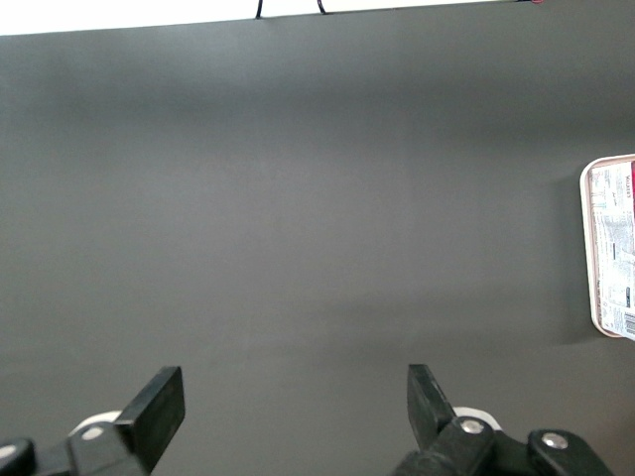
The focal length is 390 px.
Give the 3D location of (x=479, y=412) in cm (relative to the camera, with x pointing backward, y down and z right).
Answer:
(-56.8, 25.1, 23.7)

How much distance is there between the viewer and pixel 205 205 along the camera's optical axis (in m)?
0.572

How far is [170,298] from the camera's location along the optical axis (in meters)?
0.579

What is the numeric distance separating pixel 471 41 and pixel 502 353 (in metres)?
0.466

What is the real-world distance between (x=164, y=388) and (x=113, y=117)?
56.2 centimetres

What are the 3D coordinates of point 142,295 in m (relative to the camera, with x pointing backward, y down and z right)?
(-0.579, 0.078, -0.269)

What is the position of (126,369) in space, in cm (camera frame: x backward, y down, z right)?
(-58.6, 19.3, -29.7)

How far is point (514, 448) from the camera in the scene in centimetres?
9.8

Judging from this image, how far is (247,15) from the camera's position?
0.560 metres

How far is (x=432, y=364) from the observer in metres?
0.603

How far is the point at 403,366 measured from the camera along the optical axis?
1.980 feet

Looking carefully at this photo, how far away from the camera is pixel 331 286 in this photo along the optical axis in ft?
1.893

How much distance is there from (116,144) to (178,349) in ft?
1.054

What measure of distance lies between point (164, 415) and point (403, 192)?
0.494 metres

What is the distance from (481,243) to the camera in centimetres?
57.0

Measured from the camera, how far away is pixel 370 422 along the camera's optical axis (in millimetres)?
594

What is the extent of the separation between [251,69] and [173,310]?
377 mm

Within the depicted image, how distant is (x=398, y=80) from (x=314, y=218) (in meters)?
0.236
